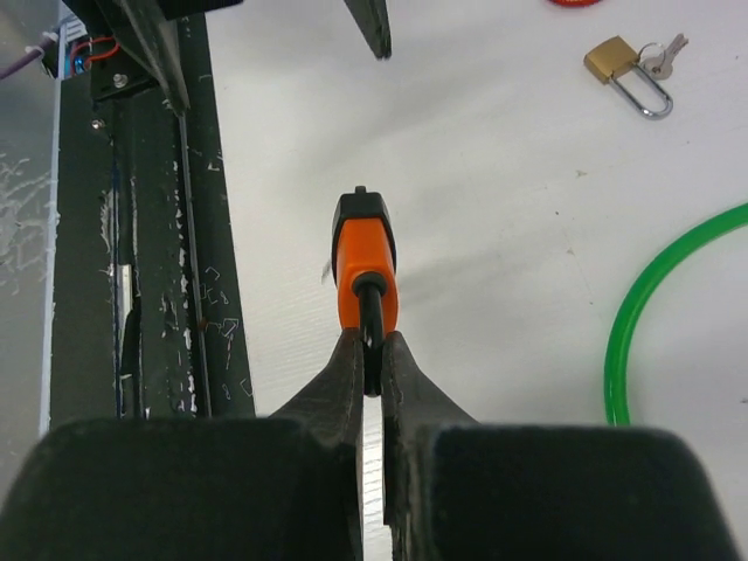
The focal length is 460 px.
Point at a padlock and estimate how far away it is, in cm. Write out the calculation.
Location: (611, 59)
Edge pixels: (597, 45), (666, 115)
Apparent span = sqrt((666 - 597)^2 + (115 - 45)^2) = 98 px
Real span ≈ 7.4 cm
Distance = focal length * real span / apparent span = 460 * 7.4 / 98 = 34.7 cm
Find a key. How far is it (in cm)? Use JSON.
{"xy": [658, 67], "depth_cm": 33.5}
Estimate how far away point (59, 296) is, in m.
0.379
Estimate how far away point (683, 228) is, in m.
0.297
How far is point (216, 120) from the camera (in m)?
0.421
